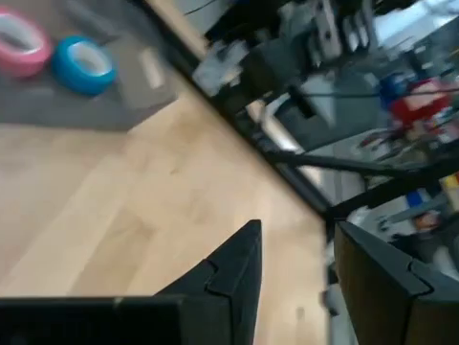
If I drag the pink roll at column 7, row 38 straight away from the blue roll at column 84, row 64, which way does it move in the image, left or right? left
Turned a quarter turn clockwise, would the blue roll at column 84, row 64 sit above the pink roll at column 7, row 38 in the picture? no
